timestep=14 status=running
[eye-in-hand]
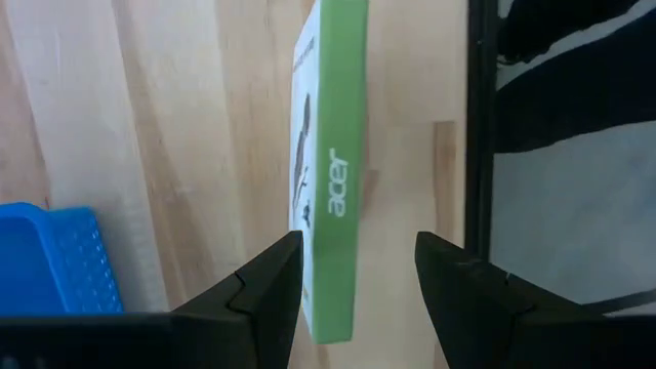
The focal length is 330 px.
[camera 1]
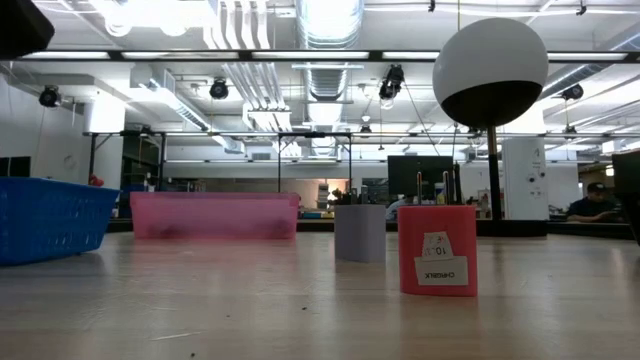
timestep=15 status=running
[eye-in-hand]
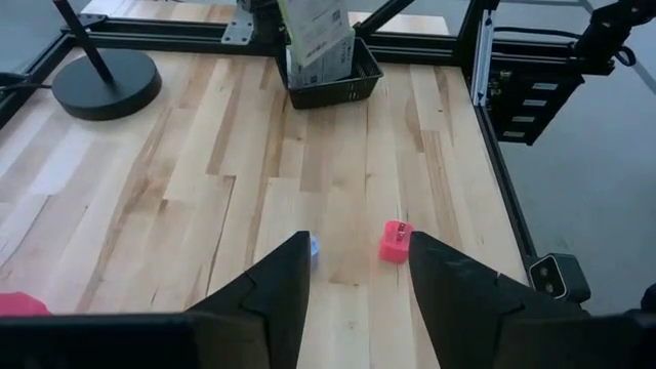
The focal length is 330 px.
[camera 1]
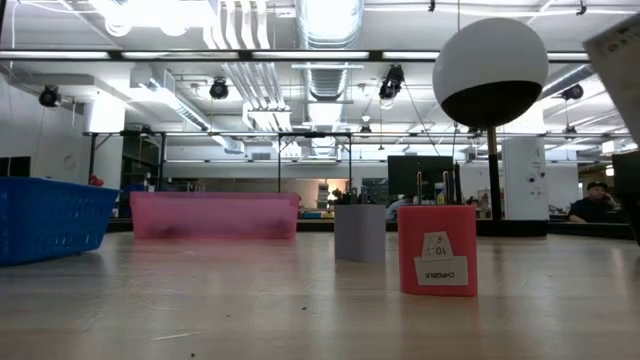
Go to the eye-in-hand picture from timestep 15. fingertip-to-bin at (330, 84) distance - 16.6 inches
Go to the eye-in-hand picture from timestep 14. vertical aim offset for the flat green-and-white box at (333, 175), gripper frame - 1.0 inches up
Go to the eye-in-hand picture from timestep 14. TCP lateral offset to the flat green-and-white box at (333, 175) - 0.4 inches to the left
